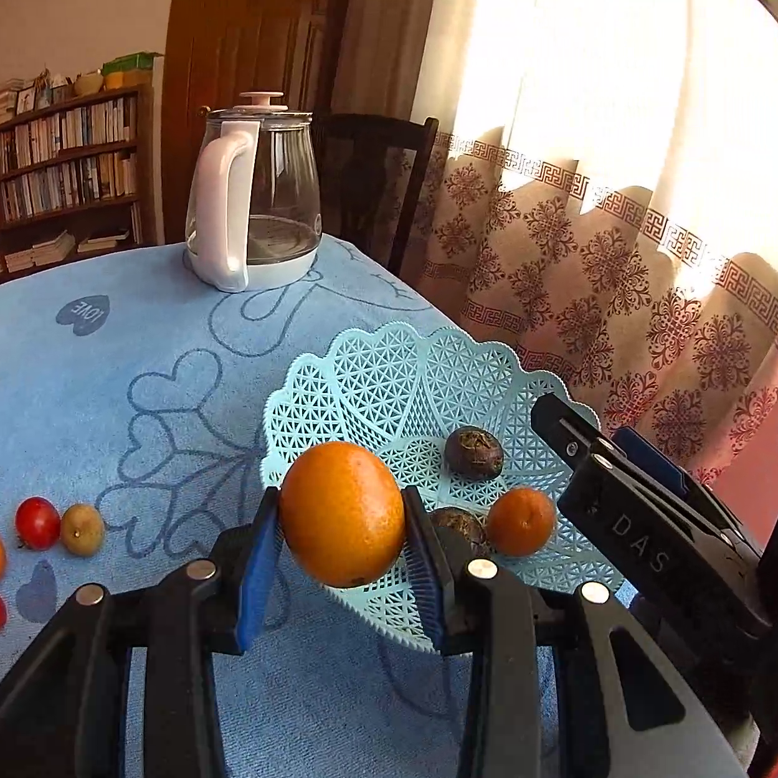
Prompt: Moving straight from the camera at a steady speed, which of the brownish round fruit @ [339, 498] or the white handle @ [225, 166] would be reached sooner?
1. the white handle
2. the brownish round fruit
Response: 2

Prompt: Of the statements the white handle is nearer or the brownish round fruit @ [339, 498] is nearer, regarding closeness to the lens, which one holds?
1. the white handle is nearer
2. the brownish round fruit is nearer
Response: 2

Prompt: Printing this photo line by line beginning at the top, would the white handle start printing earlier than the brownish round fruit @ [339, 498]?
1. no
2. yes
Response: 2

